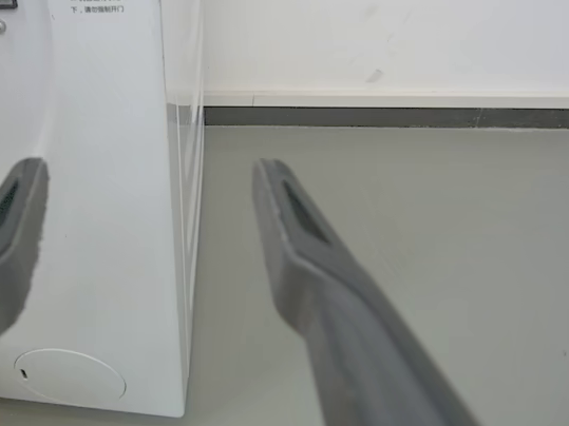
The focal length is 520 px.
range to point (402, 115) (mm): 1028
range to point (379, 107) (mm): 1010
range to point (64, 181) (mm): 336
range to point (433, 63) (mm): 964
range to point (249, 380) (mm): 640
